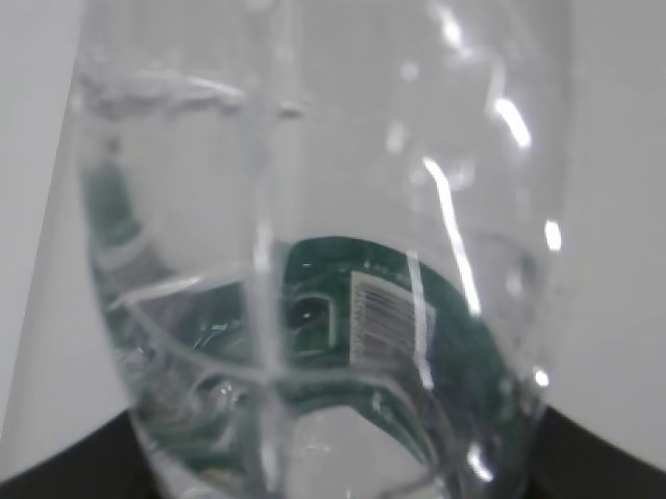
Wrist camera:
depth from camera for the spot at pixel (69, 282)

41.1 cm

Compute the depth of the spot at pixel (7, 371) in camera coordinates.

38.4 cm

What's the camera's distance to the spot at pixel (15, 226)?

40.8 cm

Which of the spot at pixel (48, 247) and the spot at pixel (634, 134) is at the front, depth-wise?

The spot at pixel (634, 134)

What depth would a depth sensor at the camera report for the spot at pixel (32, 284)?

40.2 cm

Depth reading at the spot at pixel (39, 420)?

38.5 cm

